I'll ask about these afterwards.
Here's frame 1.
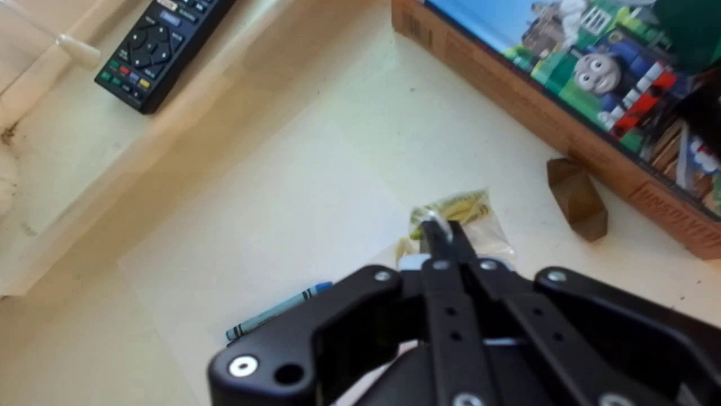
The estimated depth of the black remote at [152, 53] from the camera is 0.281m.
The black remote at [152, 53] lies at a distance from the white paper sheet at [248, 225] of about 0.143m.
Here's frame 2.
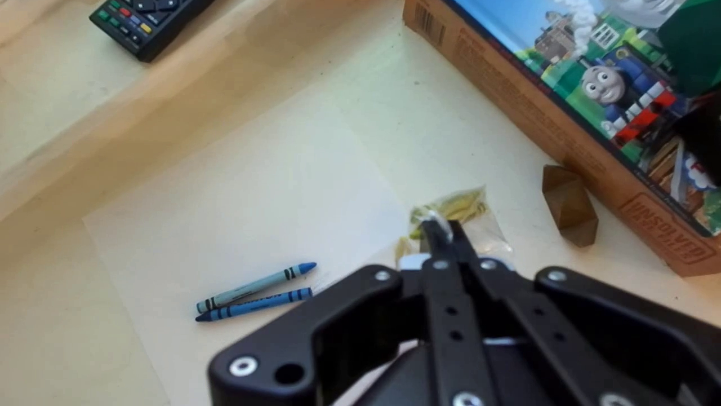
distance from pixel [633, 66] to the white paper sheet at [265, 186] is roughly 0.274m
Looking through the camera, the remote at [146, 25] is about 0.261m away.
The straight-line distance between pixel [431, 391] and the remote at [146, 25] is 0.280m.
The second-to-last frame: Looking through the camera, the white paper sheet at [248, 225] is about 0.344m away.
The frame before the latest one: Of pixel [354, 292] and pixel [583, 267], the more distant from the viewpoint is pixel [583, 267].
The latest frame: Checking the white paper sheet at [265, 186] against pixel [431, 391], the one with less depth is pixel [431, 391].
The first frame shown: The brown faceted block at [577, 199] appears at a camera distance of 0.290m.
